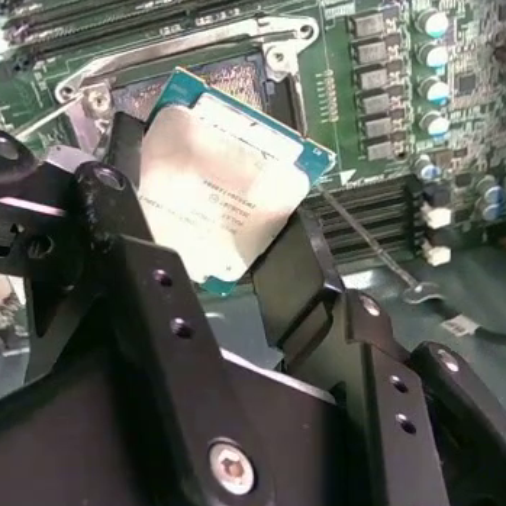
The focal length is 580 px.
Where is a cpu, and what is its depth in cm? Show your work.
Position in the image: (222, 186)
Endpoints: (142, 147), (282, 227)
Apparent span = √((282 − 142)² + (227 − 147)²) = 161 px
Physical span ≈ 4.2 cm
Depth = focal length × physical span ÷ apparent span = 580 × 4.2 ÷ 161 = 15.1 cm
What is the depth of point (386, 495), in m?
0.072
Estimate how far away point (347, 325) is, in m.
0.115
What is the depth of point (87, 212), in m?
0.102
